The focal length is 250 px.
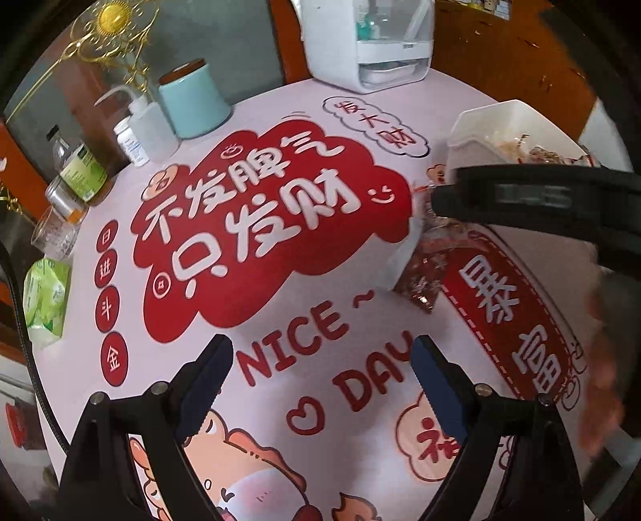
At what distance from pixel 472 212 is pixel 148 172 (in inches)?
18.01

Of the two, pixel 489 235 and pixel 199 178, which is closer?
pixel 489 235

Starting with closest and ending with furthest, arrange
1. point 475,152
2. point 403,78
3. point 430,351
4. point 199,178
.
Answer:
point 430,351
point 475,152
point 199,178
point 403,78

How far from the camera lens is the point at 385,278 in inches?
7.88

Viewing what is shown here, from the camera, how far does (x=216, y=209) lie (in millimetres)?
260

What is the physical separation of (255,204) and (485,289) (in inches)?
9.82

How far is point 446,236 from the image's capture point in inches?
7.68

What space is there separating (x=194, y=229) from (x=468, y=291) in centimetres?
28.9

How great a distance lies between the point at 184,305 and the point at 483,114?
38.9 centimetres

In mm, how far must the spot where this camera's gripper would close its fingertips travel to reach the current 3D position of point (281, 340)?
68

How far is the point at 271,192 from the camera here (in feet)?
0.860

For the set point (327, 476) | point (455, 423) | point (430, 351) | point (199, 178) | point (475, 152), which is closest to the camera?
point (455, 423)

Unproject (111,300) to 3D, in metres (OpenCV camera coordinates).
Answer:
(-0.252, 0.035, 0.221)

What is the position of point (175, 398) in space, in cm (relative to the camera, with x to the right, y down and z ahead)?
(-4.8, 4.3, 6.5)

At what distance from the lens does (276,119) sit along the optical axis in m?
0.344

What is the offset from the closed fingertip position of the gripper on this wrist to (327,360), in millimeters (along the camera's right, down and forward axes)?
(7, 33, 48)

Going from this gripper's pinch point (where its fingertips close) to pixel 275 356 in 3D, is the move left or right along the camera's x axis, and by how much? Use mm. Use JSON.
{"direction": "left", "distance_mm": 34}

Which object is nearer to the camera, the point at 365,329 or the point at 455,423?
the point at 455,423

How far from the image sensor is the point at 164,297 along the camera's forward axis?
0.216 metres

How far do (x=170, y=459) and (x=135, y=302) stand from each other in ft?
0.790

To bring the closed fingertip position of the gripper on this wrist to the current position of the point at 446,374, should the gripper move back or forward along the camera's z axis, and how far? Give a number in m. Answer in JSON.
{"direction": "back", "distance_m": 0.052}

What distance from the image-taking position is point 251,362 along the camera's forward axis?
18.2 cm

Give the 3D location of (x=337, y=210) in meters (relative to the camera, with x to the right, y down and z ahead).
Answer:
(0.019, -0.062, 0.241)

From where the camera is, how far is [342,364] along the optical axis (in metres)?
0.176

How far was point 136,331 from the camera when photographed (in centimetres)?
20.1

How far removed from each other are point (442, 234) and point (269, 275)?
0.518ft

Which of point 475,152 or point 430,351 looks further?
point 475,152
